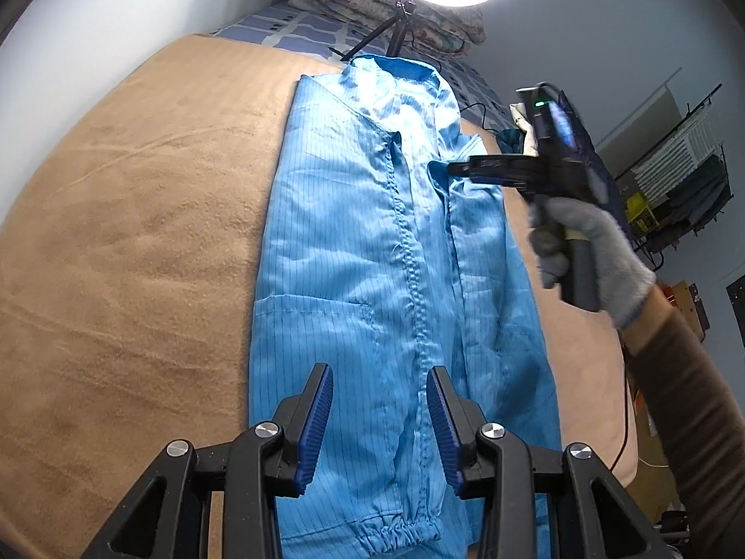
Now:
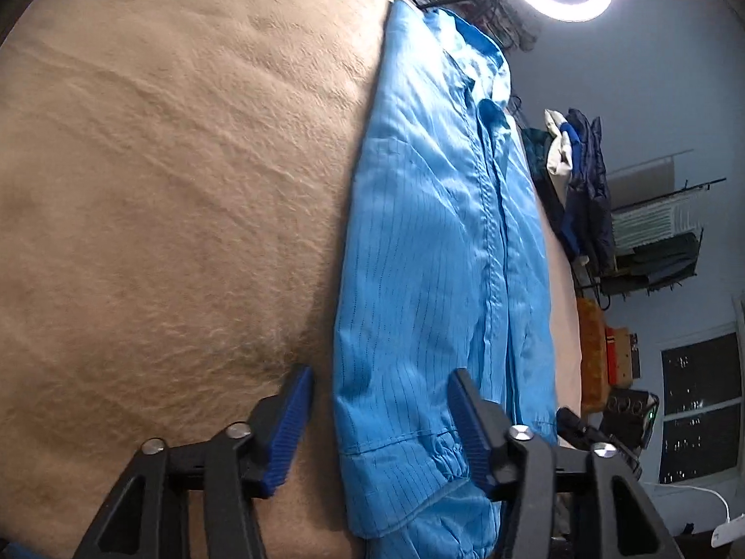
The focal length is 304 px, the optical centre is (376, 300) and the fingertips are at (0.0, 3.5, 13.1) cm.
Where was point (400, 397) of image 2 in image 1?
[323, 497]
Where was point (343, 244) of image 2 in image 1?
[247, 405]
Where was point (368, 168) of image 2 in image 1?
[255, 335]
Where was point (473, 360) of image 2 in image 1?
[405, 451]
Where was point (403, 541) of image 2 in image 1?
out of view
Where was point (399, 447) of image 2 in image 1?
[325, 533]
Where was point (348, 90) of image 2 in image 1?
[237, 251]
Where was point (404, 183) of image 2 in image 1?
[283, 339]
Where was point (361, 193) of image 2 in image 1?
[252, 361]
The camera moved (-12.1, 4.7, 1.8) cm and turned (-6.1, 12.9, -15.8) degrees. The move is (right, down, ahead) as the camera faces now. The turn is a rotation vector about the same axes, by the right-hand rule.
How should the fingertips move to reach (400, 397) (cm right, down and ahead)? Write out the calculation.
Same point in image 1: (323, 497)
Lens distortion: too large to triangulate
Depth ≈ 13.8 cm
Right of the camera ≈ 1.1 cm
Down from the camera ≈ 4.6 cm
Offset = (right, down, depth) - fingertips = (1.1, 4.6, 13.8) - (0.0, 3.5, 13.1) = (1.1, 1.1, 0.7) cm
Between the fingers? maybe
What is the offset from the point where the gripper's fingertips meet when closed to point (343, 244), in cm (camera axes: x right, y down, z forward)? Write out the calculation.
Same point in image 1: (247, 405)
Lens distortion: too large to triangulate
Depth ≈ 14.8 cm
Right of the camera = (x - centre x) × depth / focal length = (343 - 376) × 14.8 / 304 = -1.6 cm
Down from the camera = (y - centre y) × depth / focal length = (244 - 300) × 14.8 / 304 = -2.7 cm
Offset = (right, down, depth) - fingertips = (-1.6, -2.7, 14.8) - (0.0, 3.5, 13.1) = (-1.6, -6.2, 1.7) cm
Between the fingers? no
